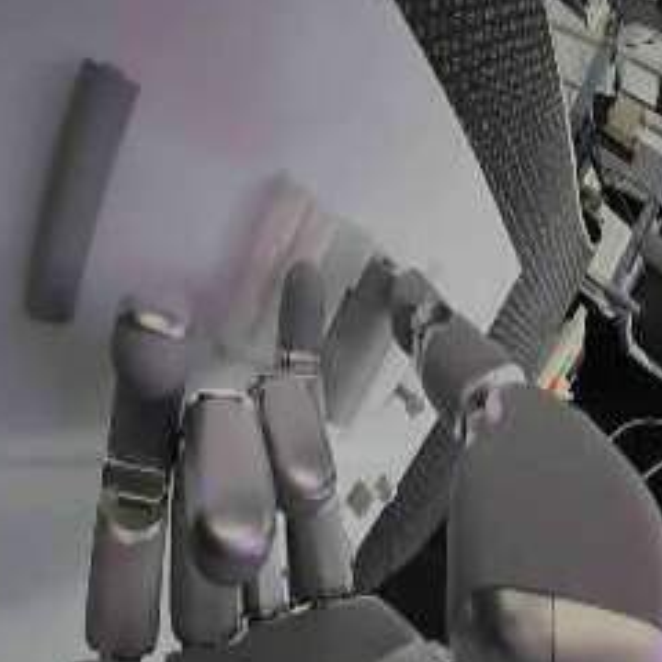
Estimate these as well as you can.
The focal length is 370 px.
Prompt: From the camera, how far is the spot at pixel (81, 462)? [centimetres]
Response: 10.7 centimetres.

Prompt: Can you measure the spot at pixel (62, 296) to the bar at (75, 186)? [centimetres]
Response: 2.3 centimetres.

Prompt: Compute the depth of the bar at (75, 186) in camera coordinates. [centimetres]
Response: 7.0 centimetres.

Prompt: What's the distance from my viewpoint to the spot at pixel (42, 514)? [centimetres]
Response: 9.9 centimetres.

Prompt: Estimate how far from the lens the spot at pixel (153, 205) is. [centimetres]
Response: 9.7 centimetres.

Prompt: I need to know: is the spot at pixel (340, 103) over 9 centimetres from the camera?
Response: Yes.

